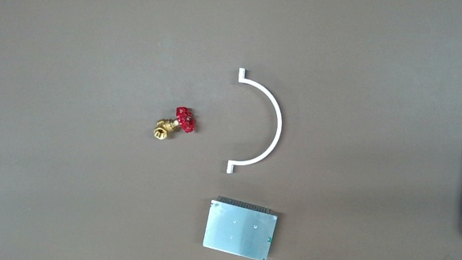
<question>Ignore everything else; how wide is the metal box? Use centimetres. Roughly is fine. Say it as you would aloud.</question>
<answer>thirteen centimetres</answer>
<question>What is the distance between the camera and the red valve? Use centimetres. Roughly is fine. Say it as you would aloud.</question>
<answer>fifty-seven centimetres</answer>
